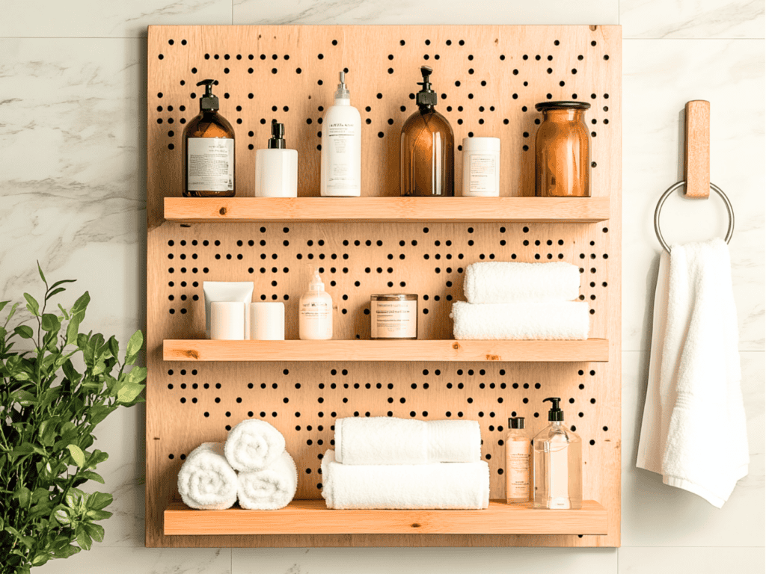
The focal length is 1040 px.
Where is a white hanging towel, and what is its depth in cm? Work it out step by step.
Position in the image: (696, 377)
Edge pixels: (693, 244), (696, 493)
Size in the image = √((696 - 693)² + (493 - 244)²) = 249 px
True size ≈ 40.4 cm
Depth = focal length · true size / size in the image = 1040 · 40.4 / 249 = 168.7 cm
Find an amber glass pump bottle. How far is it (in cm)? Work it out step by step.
Position in the image: (427, 147)
Edge pixels: (426, 66), (429, 196)
Size in the image = √((429 - 426)² + (196 - 66)²) = 130 px
True size ≈ 20.6 cm
Depth = focal length · true size / size in the image = 1040 · 20.6 / 130 = 164.8 cm
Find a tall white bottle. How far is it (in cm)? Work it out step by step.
Position in the image: (342, 147)
Edge pixels: (340, 196), (342, 72)
Size in the image = √((342 - 340)² + (196 - 72)²) = 124 px
True size ≈ 19.4 cm
Depth = focal length · true size / size in the image = 1040 · 19.4 / 124 = 162.7 cm
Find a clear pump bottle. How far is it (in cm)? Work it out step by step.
Position in the image: (557, 464)
Edge pixels: (554, 397), (559, 508)
Size in the image = √((559 - 554)² + (508 - 397)²) = 111 px
True size ≈ 17.7 cm
Depth = focal length · true size / size in the image = 1040 · 17.7 / 111 = 165.8 cm
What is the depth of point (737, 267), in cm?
174.9
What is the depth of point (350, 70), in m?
1.729
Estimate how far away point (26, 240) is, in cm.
175.6
